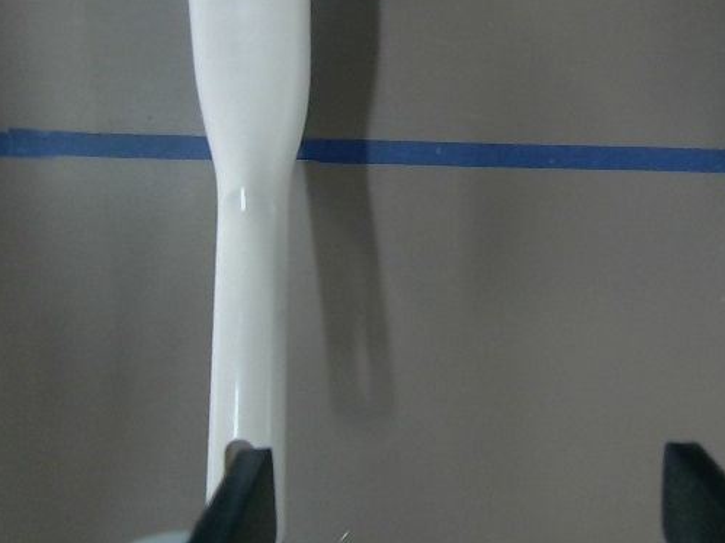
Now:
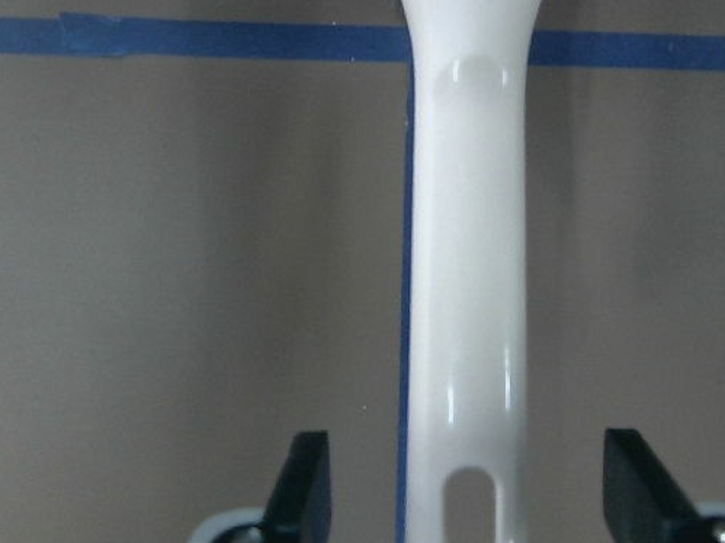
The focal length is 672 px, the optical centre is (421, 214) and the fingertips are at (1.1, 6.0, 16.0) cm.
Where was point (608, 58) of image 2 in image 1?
[394, 159]
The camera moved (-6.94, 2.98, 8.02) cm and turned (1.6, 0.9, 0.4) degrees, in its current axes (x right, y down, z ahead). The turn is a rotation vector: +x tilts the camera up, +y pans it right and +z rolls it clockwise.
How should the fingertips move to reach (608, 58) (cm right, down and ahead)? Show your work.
In image 1: (394, 159)
Lens distortion: small
Corrected for the turn = (394, 159) rotated by (-1.6, -0.9, -0.4) degrees = (383, 178)
Parallax in x = 383 - 608 = -225 px
Pixels from centre = 383 - 421 = -38 px
Depth = (focal length * move right - pixels from centre * move ahead) / parallax = (672 * (-6.94) - (-38) * 8.02) / (-225) = (-4663.68 - (-304.76)) / (-225) = -4358.92 / (-225) = 19.4 cm
Right of the camera = (x - centre x) * depth / focal length = (608 - 421) * 19.4 / 672 = 5.4 cm
Down from the camera = (y - centre y) * depth / focal length = (58 - 214) * 19.4 / 672 = -4.5 cm
From the fingertips = (right, down, depth) - fingertips = (5.4, -4.5, 19.4) - (1.1, 6.0, 16.0) = (4.3, -10.5, 3.4) cm
Is that point where the fingertips would close? no
